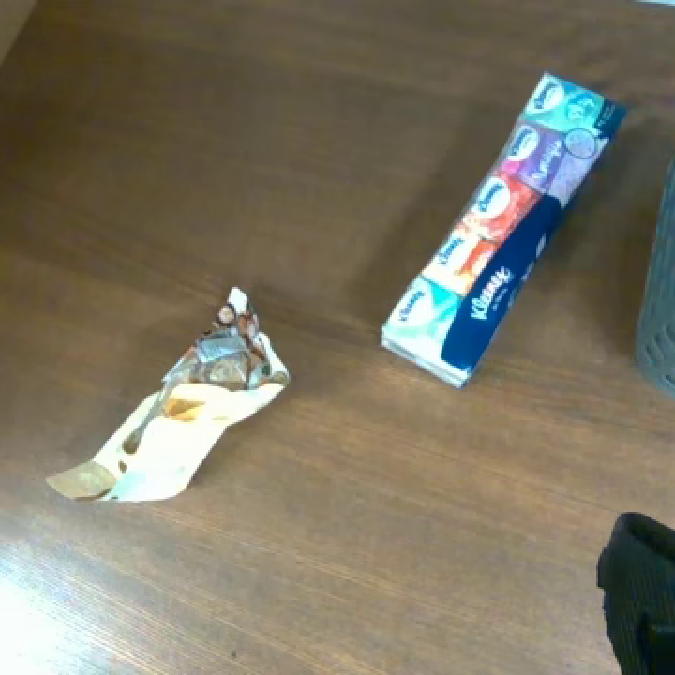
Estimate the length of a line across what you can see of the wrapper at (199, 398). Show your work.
Physical size ~ 16.9 cm
Endpoints: (100, 500), (263, 334)
Size in the image = sqrt((263 - 100)**2 + (500 - 334)**2) = 233 px
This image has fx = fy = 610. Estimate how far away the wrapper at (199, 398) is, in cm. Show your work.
Distance from the camera = focal length * physical size / size in the image = 610 * 16.9 / 233 = 44.2 cm
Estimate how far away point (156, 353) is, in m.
0.538
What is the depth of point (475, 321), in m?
0.449
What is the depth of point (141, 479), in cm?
43.9
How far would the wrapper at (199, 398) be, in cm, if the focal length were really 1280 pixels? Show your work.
Distance from the camera = focal length * physical size / size in the image = 1280 * 16.9 / 233 = 92.8 cm
